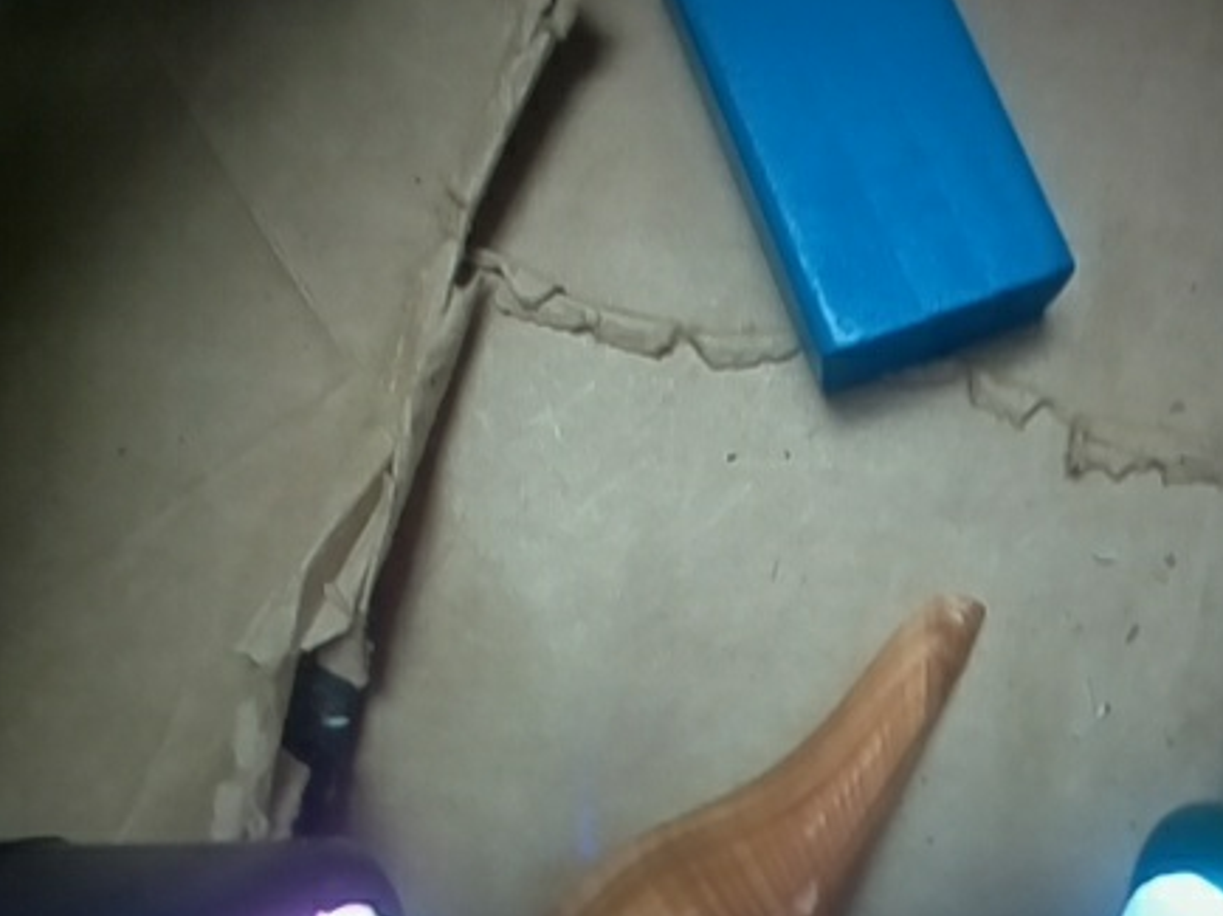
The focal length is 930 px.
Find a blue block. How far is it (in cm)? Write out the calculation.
Position in the image: (880, 159)
Endpoints: (731, 155), (979, 55)
Size in pixels = sqrt((979 - 731)^2 + (155 - 55)^2) = 267 px
Actual size ≈ 2.9 cm
Distance = focal length * actual size / size in pixels = 930 * 2.9 / 267 = 10.1 cm
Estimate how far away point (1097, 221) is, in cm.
11.1
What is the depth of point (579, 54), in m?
0.119
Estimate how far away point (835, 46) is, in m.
0.101
